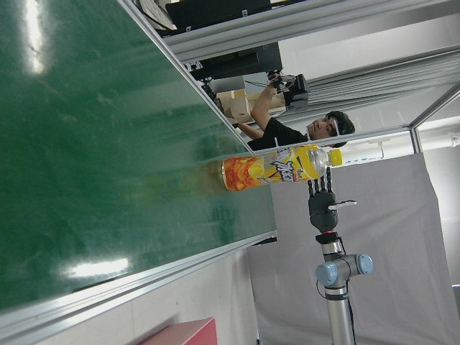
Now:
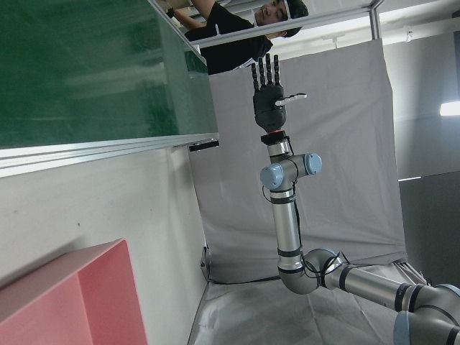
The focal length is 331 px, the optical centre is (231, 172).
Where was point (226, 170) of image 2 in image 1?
[281, 264]
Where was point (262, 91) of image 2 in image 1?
[316, 196]
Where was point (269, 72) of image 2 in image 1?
[322, 181]
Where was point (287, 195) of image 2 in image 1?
[341, 292]
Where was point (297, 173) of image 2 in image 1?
[350, 272]
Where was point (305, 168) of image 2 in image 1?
[357, 267]
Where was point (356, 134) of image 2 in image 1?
[405, 237]
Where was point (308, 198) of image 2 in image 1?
[361, 297]
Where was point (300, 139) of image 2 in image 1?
[351, 240]
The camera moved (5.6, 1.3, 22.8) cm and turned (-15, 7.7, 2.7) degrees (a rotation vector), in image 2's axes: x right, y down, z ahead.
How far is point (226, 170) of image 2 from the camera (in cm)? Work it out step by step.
Match in image 1: (281, 264)
Lens distortion: small
With the camera's turn undone = (281, 264) rotated by (15, -7.7, -2.7) degrees = (237, 173)
Parallax in x = 237 - 226 = 11 px
Pixels from centre = 237 - 231 = 6 px
Depth = (focal length × move right - pixels from centre × move ahead) / parallax = (331 × 5.6 - 6 × 22.8) / 11 = (1853.6 - 136.8) / 11 = 1716.8 / 11 = 156.1 cm
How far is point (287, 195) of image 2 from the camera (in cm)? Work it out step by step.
Match in image 1: (341, 292)
Lens distortion: small
With the camera's turn undone = (341, 292) rotated by (15, -7.7, -2.7) degrees = (292, 194)
Parallax in x = 292 - 287 = 5 px, too small to triangulate
Depth ≈ 101.3 cm
